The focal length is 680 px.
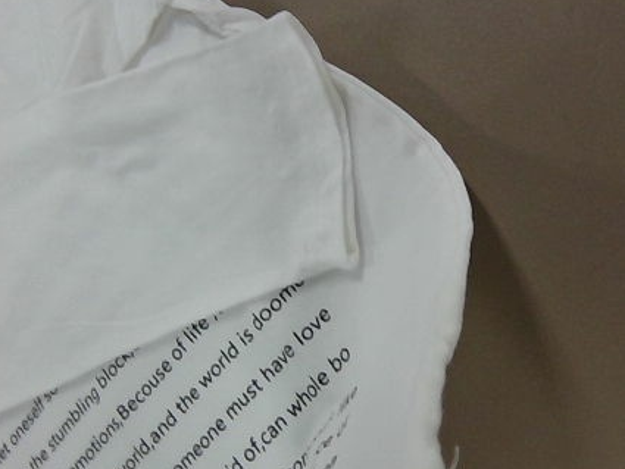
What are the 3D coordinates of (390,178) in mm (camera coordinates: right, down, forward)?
(38, -27, 326)

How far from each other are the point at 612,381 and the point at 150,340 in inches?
9.55

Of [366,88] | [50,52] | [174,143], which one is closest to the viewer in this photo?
[366,88]

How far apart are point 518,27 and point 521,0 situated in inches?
0.47

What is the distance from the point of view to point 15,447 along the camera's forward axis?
1.434 ft

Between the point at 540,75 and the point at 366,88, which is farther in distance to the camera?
the point at 366,88

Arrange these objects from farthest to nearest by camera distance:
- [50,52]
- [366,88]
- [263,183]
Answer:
[50,52] → [263,183] → [366,88]

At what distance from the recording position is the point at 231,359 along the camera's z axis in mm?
366

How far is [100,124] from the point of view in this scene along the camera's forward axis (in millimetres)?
402

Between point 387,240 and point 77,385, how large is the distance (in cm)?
21.4

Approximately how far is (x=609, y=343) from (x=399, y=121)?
0.14 metres

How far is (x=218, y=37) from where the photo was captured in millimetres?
363

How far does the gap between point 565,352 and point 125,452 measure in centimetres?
24.7

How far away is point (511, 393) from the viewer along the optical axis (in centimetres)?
30.4

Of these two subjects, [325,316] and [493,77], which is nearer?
[493,77]

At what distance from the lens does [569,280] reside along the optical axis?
293mm

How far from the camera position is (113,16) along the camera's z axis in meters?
0.39

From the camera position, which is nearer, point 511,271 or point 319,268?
point 511,271

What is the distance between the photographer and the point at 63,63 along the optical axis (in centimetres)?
40.8

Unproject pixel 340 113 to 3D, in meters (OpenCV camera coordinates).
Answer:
(0.014, -0.060, 0.337)

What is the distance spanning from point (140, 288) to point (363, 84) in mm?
174

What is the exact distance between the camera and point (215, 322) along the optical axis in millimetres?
371

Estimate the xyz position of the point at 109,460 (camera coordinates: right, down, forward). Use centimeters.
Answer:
(-11.4, 12.8, 40.0)
